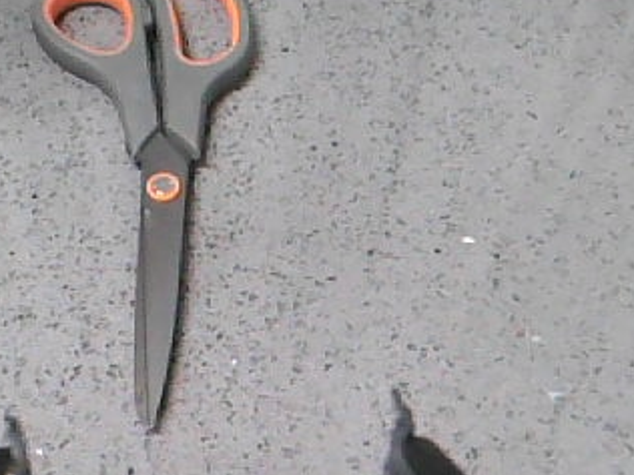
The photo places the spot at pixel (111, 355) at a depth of 276 mm.
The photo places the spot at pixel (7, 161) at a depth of 316 mm.
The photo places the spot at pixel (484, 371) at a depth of 285 mm.
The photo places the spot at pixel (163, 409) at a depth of 268 mm.
